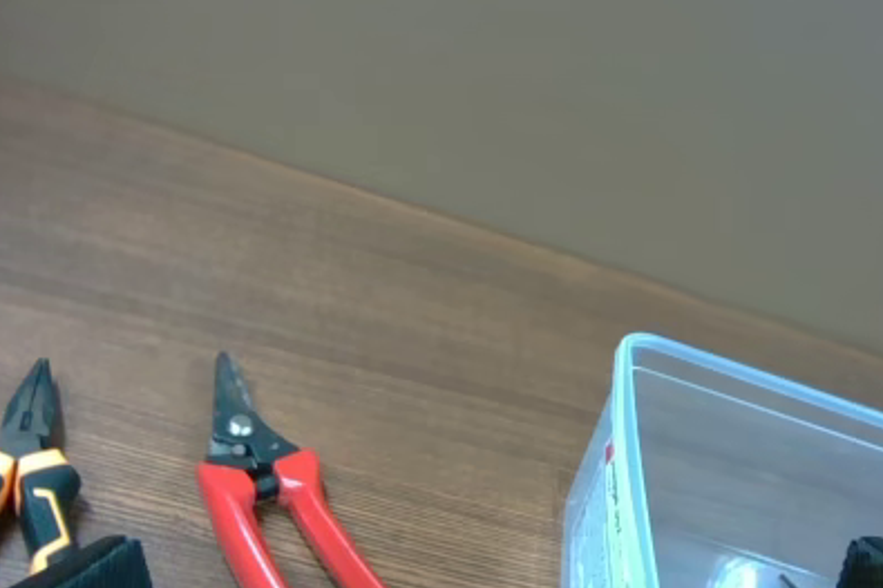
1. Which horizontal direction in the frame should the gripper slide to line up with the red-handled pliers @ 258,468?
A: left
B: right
A: left
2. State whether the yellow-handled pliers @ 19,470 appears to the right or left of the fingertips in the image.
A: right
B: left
B: left
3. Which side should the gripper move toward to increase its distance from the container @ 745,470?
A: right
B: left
B: left
